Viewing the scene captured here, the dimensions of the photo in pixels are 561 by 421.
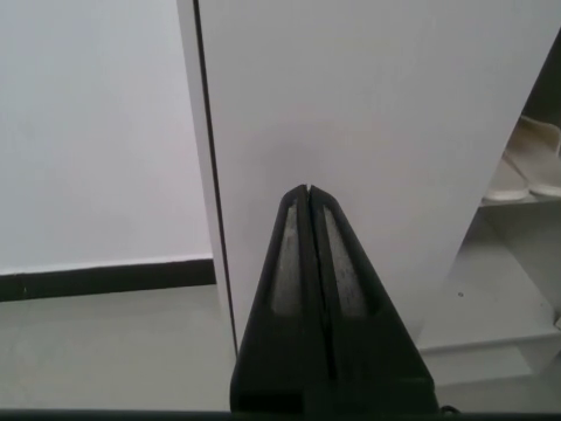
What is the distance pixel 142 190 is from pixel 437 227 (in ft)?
1.25

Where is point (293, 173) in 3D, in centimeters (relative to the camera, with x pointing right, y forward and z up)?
(0.9, 24.8, 2.4)

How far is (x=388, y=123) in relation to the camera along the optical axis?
0.24 meters

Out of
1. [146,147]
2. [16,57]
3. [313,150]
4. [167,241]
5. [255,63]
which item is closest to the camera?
[255,63]

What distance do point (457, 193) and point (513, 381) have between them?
0.42m

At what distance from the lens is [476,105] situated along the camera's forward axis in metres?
0.24

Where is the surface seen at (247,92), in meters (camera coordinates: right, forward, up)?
(-0.018, 0.208, 0.064)

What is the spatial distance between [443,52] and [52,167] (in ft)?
1.53

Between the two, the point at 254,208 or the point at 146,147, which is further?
the point at 146,147

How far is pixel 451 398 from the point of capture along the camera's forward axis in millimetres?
528

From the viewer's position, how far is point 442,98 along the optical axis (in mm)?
231

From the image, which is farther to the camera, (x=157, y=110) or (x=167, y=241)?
(x=167, y=241)

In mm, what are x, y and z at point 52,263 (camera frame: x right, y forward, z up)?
(-351, 581, -82)

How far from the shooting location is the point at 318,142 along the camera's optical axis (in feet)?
0.78

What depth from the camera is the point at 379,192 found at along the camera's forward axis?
271 mm

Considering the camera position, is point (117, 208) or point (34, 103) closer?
point (34, 103)

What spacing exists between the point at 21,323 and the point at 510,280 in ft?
2.38

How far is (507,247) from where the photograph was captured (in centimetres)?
55.9

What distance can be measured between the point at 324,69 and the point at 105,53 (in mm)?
301

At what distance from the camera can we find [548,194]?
0.37m

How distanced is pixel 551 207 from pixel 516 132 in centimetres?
11.7

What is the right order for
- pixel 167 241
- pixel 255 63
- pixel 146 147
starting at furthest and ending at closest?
pixel 167 241, pixel 146 147, pixel 255 63

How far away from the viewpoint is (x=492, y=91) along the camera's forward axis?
233 mm
